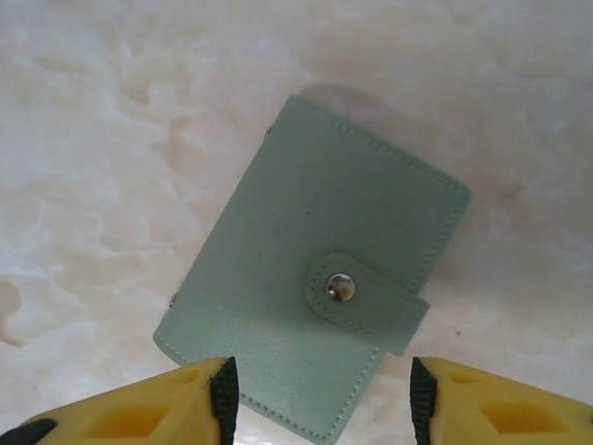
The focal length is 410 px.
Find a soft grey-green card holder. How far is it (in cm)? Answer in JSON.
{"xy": [317, 258], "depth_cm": 14.2}
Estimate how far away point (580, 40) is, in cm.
15.9
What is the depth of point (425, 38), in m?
0.161
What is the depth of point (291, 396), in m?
0.144
